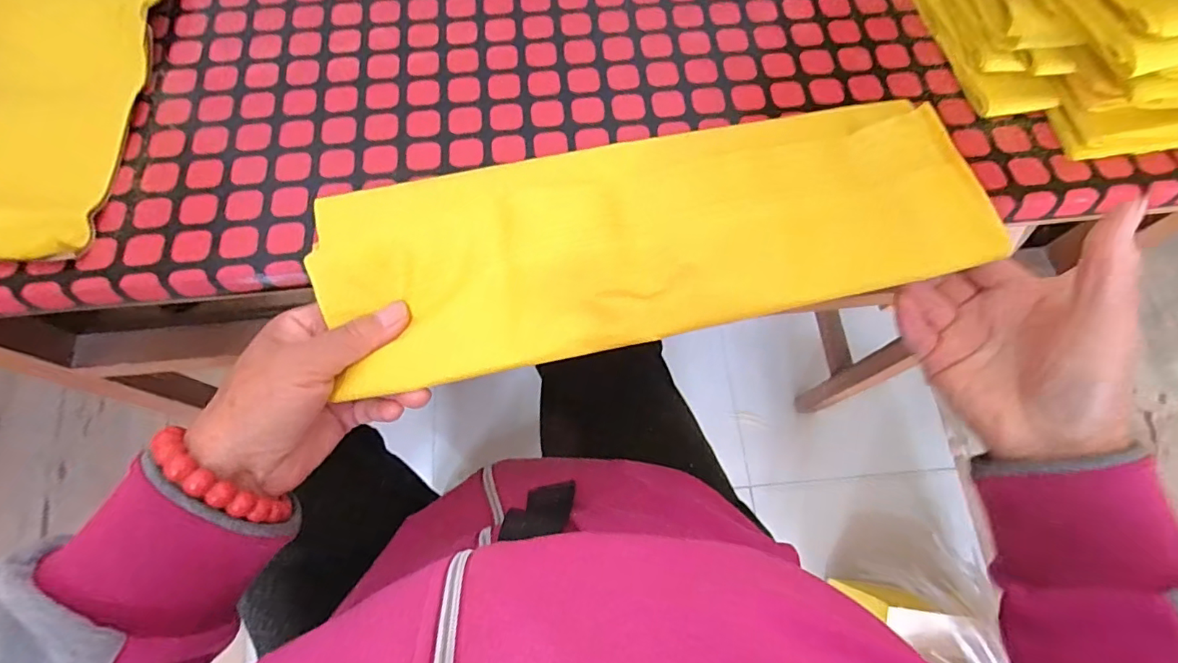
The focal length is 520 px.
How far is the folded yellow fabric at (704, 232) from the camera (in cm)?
28.5
